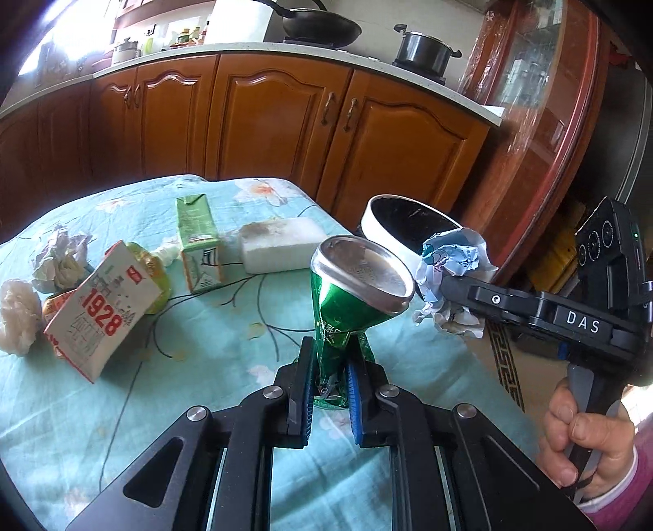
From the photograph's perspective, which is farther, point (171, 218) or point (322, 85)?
point (322, 85)

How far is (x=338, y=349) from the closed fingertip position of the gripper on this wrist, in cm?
3.8

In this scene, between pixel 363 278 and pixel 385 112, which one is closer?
pixel 363 278

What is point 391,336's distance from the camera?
0.673 feet

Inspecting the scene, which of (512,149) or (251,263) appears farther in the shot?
(512,149)

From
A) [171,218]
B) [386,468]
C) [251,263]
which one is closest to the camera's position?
[386,468]

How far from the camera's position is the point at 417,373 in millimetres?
181

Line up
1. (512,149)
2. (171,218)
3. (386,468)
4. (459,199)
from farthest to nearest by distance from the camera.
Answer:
(459,199)
(512,149)
(171,218)
(386,468)

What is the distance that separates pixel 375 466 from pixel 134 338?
0.610 feet

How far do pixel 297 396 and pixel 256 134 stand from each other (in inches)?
33.45

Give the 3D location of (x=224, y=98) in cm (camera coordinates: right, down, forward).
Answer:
(-35.4, -60.6, 62.4)

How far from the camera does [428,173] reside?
2.320 feet

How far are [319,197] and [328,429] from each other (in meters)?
0.789

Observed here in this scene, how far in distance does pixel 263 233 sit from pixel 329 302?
14.8cm

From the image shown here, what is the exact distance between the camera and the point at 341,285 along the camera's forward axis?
0.089m

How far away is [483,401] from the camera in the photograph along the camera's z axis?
0.171 m

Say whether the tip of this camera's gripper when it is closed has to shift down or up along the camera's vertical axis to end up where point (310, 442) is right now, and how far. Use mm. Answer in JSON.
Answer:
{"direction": "down", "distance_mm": 62}

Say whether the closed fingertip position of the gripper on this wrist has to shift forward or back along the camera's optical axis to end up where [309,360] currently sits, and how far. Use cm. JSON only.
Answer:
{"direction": "back", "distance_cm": 3.5}

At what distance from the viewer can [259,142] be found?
72.6 cm

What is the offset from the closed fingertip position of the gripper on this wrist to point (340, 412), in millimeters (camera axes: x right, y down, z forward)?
(7, 51, 16)

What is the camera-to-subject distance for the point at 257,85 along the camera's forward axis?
59.3 cm

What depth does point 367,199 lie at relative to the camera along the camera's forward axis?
807 mm

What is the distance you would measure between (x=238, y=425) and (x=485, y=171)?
3.075 ft

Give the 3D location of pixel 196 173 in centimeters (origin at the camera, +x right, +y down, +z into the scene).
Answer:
(-52.5, -41.6, 82.2)

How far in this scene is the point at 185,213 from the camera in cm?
18.9

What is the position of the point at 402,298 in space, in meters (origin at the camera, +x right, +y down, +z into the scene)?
(0.027, 0.007, 0.093)

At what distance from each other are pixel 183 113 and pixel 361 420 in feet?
3.424
